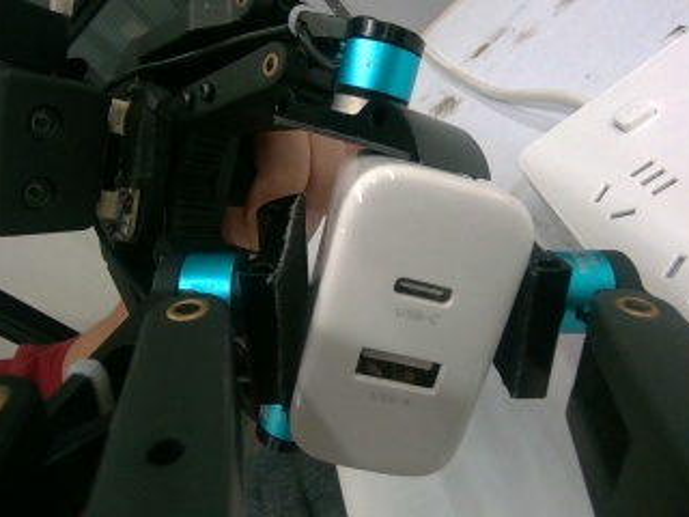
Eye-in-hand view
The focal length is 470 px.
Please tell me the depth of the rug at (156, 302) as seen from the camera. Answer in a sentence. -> There isn't a rug in this view.
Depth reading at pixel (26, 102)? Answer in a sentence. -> It's about 0.121 m away.
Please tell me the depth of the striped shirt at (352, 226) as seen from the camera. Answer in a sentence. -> I can't see the striped shirt here.
